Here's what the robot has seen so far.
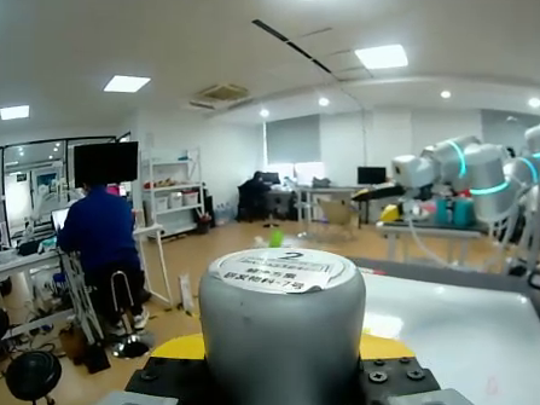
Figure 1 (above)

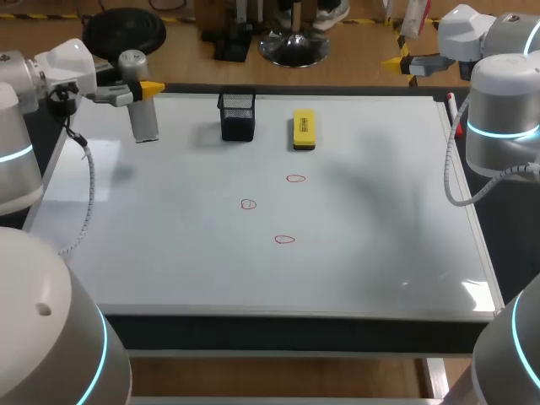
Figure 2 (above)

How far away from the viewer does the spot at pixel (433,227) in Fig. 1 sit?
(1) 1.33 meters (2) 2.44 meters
(1)
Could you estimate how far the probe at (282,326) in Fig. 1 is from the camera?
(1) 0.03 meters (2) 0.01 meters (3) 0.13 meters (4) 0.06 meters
(4)
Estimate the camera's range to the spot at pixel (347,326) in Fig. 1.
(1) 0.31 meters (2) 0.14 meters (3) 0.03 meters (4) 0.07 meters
(4)
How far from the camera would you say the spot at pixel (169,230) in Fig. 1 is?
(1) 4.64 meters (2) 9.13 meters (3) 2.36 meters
(1)
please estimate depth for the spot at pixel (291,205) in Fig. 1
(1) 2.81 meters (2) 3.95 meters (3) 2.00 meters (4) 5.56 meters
(4)
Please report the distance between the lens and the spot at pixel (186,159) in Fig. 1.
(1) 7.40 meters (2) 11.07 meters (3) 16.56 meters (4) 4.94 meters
(4)
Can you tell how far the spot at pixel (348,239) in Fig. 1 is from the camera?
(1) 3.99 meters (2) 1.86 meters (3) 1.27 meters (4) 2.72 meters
(1)
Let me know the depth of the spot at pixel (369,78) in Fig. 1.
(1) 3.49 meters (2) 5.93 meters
(1)
